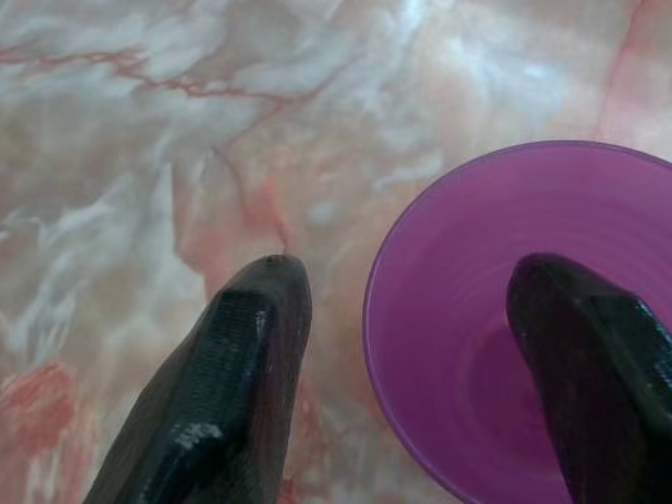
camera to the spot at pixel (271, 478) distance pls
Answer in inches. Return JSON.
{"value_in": 2.8}

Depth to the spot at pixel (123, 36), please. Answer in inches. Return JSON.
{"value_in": 13.2}

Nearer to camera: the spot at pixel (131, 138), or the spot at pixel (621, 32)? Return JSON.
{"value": "spot at pixel (621, 32)"}

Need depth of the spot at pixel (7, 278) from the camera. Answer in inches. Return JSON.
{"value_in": 10.7}

